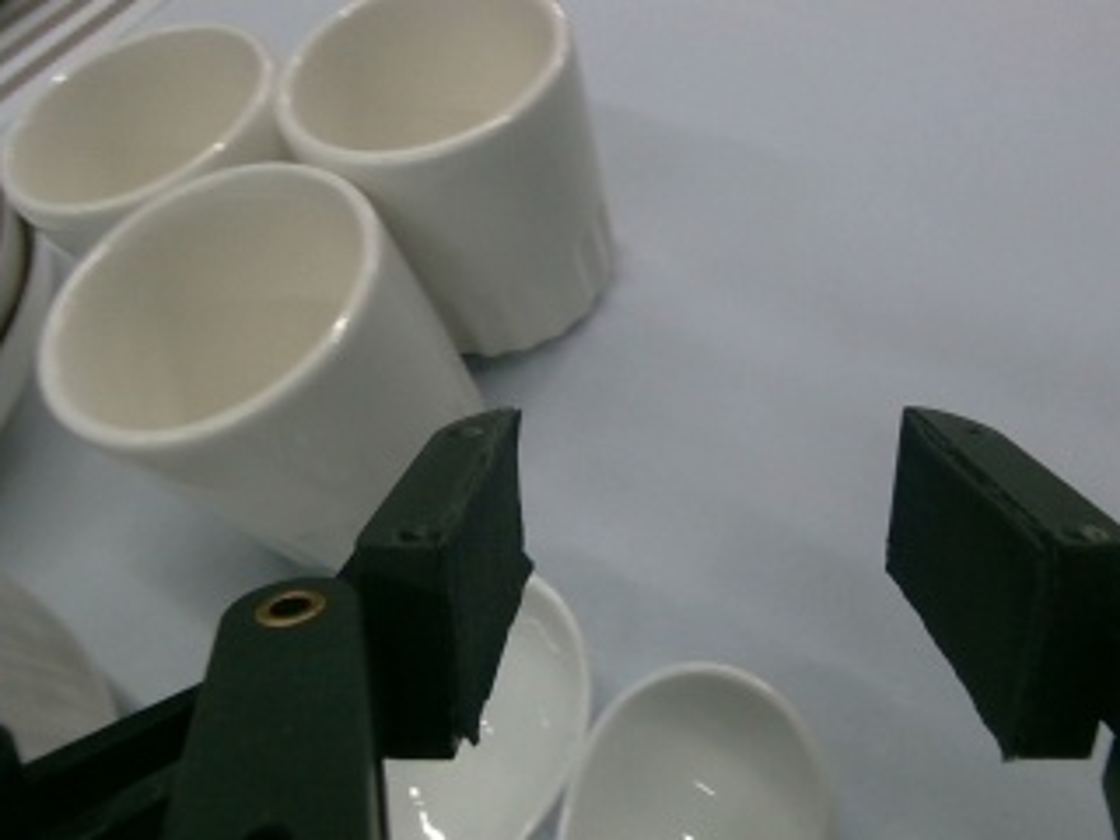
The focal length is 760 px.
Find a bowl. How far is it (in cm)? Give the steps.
Location: (701, 761)
Edge pixels: (586, 752), (817, 752)
Apparent size = 817 − 586 = 231 px
Physical size ≈ 4.0 cm
Depth = focal length × physical size / apparent size = 760 × 4.0 / 231 = 13.2 cm
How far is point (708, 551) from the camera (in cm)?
16.8
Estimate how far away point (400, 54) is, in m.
0.178
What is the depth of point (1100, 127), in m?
0.214
